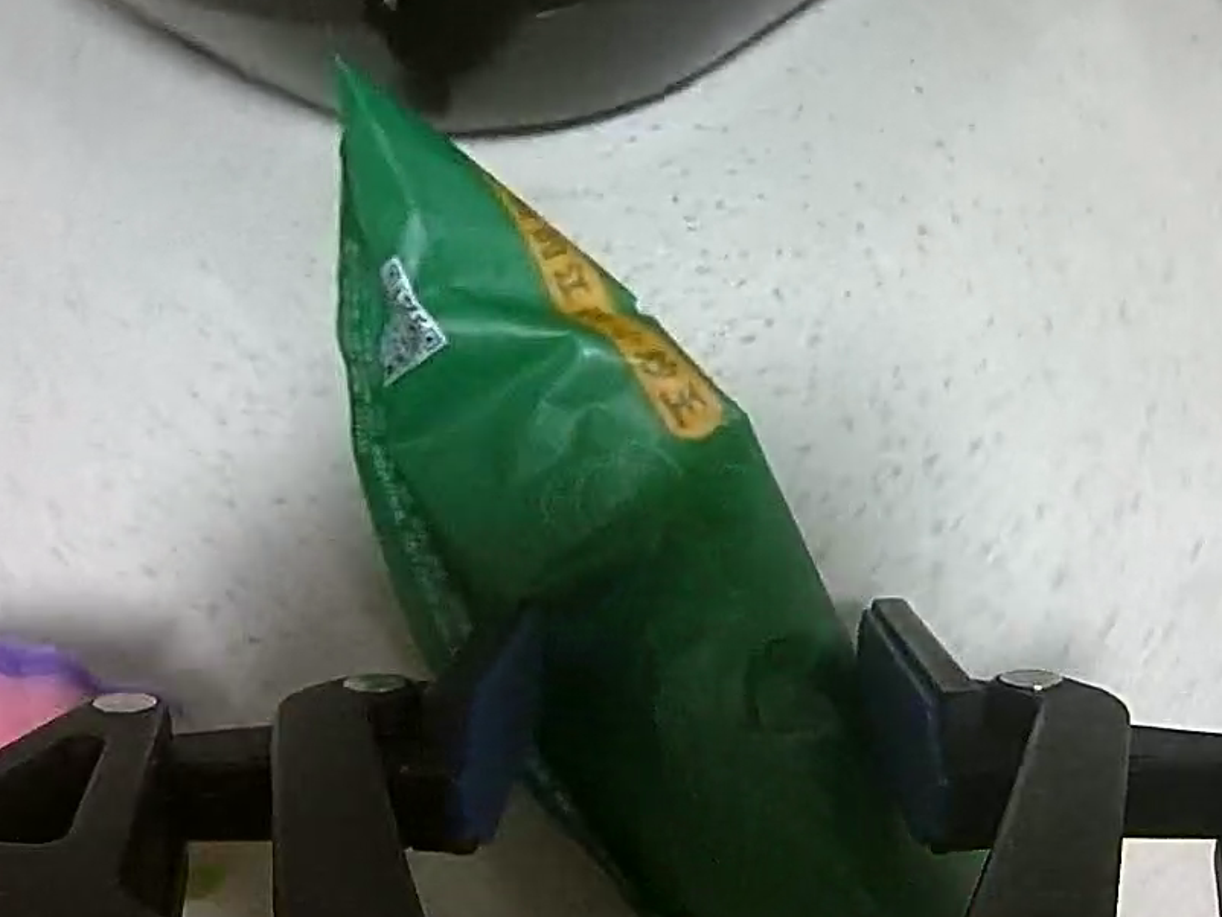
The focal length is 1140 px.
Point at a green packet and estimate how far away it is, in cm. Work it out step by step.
Location: (549, 456)
Opposite edges: (414, 631), (759, 452)
Size in the image = √((759 − 414)² + (631 − 452)²) = 389 px
Physical size ≈ 5.1 cm
Distance = focal length × physical size / size in the image = 1140 × 5.1 / 389 = 14.9 cm
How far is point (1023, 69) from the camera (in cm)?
24.8
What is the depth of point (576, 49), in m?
0.218
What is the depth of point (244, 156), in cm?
23.4
